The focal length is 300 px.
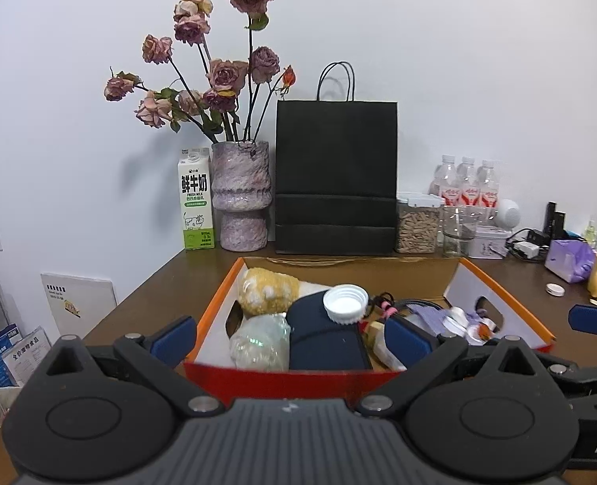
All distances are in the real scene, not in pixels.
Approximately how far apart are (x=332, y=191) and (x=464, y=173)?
36.4cm

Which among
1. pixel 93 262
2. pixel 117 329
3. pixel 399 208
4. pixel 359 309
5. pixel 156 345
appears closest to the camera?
pixel 156 345

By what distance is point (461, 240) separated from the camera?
0.593m

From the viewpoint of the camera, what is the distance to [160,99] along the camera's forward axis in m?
0.476

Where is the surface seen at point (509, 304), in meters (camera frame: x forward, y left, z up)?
(0.270, -0.243, -0.070)

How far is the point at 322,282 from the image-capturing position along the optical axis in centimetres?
41.6

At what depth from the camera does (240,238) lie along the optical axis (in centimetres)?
64.9

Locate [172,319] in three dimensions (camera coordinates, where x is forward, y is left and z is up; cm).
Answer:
(38.0, 17.8, -10.8)

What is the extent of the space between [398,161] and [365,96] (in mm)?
178

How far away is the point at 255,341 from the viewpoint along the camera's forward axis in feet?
0.833

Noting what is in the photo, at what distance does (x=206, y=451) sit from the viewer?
4.2cm

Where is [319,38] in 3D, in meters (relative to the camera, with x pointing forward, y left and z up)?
(0.603, -0.055, 0.506)

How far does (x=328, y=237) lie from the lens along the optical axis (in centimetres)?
62.7

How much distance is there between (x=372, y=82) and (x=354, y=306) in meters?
0.594

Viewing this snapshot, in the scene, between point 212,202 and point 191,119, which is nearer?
point 191,119

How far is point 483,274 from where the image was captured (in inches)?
13.36

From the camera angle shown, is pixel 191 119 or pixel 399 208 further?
pixel 399 208

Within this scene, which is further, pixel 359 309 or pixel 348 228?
pixel 348 228

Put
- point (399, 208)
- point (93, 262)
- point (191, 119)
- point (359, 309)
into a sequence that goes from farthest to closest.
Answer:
point (93, 262) > point (399, 208) > point (191, 119) > point (359, 309)

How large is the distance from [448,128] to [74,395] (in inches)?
31.87

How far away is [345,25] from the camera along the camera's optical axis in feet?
1.921

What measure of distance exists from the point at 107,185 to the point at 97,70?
1.263 feet

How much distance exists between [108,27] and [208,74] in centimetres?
58.8
